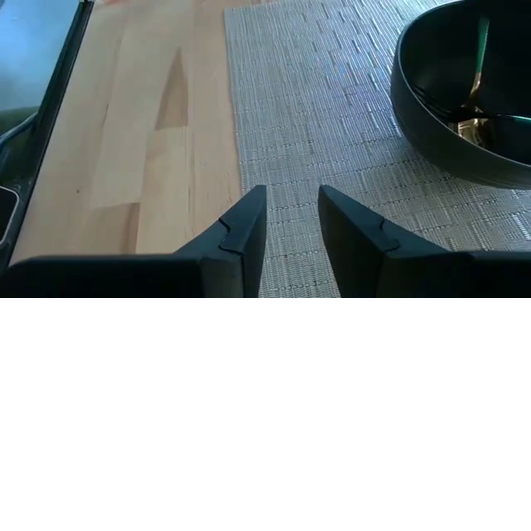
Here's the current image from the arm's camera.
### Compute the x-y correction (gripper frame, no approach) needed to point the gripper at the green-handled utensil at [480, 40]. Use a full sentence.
Lining up the fingers on the green-handled utensil at [480, 40] means moving them 15 centimeters right and 6 centimeters up.

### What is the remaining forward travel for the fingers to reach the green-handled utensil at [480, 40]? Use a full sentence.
The green-handled utensil at [480, 40] lies ahead of the gripper tips, along the gripper axis, by 13 centimeters.

